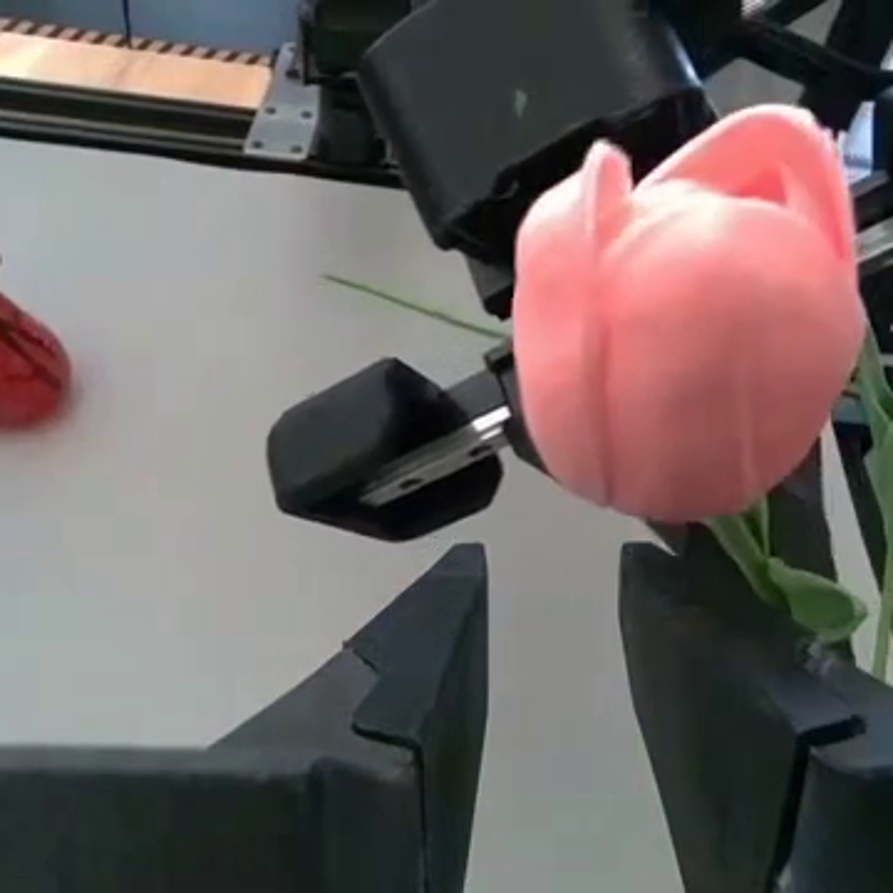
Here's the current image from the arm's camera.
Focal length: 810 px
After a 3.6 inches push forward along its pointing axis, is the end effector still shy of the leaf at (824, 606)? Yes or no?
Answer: no
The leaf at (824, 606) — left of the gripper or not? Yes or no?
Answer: no
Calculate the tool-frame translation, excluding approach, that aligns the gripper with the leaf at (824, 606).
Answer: 2.3 inches to the right / 1.0 inches down
